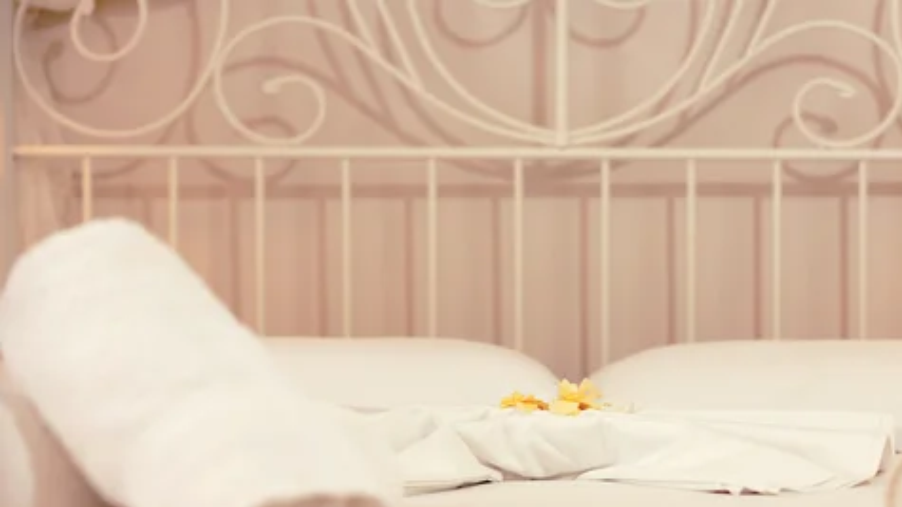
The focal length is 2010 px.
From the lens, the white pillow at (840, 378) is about 2683 millimetres away.
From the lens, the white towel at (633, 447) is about 2375 millimetres away.
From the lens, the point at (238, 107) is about 3238 millimetres away.
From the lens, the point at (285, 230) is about 3239 millimetres away.
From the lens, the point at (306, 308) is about 3254 millimetres away.
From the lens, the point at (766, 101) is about 3265 millimetres away.
